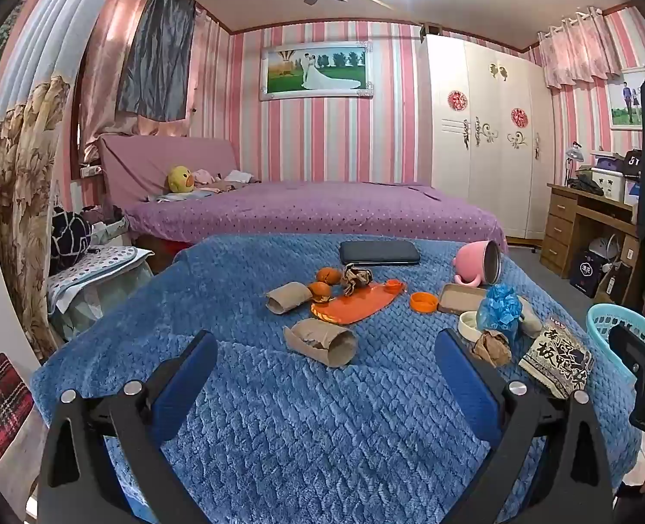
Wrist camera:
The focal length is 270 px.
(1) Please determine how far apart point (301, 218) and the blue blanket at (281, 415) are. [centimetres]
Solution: 101.3 centimetres.
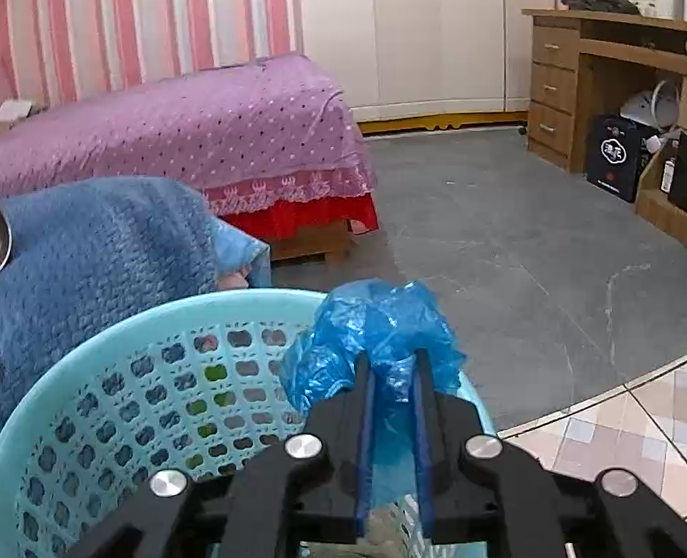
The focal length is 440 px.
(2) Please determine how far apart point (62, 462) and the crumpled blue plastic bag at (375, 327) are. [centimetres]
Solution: 21.6 centimetres.
